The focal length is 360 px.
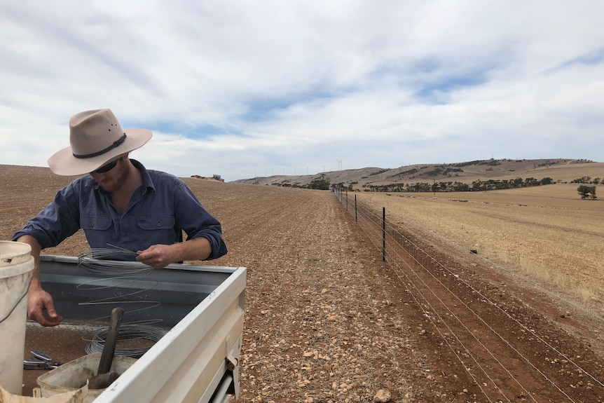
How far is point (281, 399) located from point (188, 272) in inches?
76.1

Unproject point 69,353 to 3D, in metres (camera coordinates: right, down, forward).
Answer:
(-1.59, 1.04, 2.46)

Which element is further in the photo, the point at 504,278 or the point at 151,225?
the point at 504,278

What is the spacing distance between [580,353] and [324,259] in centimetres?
571

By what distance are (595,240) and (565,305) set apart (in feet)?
47.2

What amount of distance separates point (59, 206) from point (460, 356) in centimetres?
455

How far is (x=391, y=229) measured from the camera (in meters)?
15.0

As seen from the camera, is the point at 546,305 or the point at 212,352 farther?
the point at 546,305

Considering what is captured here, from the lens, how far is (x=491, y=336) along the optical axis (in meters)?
4.96

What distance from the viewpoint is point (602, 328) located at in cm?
555

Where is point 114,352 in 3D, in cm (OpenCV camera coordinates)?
(-100, 81, 192)

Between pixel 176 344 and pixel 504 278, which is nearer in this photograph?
pixel 176 344

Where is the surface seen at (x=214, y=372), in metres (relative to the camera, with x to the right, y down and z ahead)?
(-0.47, 0.92, 1.92)

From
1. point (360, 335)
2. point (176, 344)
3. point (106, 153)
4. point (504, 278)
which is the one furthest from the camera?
point (504, 278)

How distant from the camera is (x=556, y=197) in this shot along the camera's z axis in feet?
226

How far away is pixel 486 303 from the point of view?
20.5ft

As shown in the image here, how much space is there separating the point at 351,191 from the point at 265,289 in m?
73.7

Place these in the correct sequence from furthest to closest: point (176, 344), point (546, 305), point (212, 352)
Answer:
point (546, 305)
point (212, 352)
point (176, 344)

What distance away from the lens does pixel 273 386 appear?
152 inches

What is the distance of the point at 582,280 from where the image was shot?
8.43m

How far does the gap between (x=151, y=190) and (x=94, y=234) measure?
1.75ft

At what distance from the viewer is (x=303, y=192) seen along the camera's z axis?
61.6 m

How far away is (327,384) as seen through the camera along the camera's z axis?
12.8 ft
